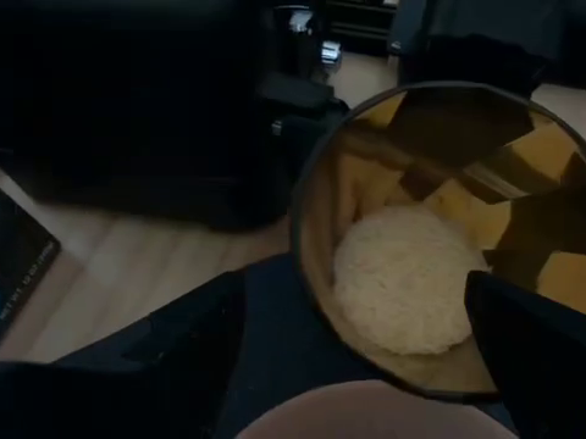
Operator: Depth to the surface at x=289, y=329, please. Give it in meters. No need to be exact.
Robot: about 0.25 meters
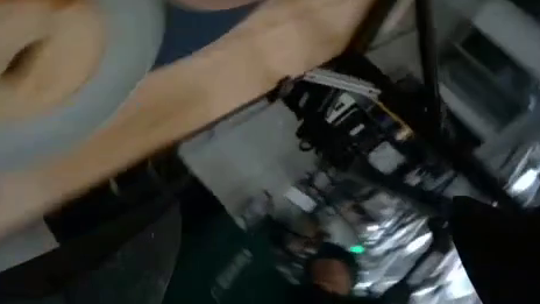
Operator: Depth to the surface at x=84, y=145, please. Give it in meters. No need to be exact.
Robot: about 0.39 meters
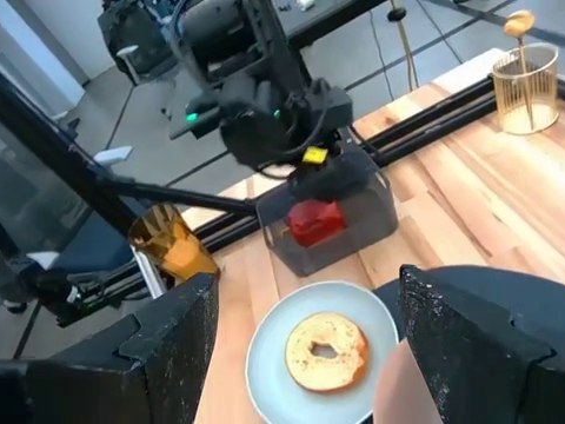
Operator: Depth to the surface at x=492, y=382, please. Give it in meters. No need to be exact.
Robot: about 0.07 meters
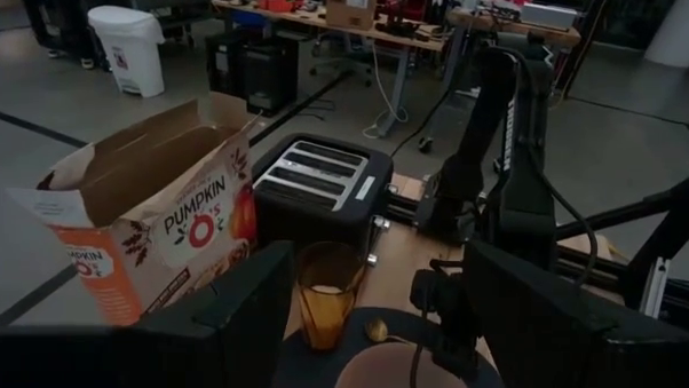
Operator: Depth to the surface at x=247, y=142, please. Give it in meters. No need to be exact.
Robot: about 0.46 meters
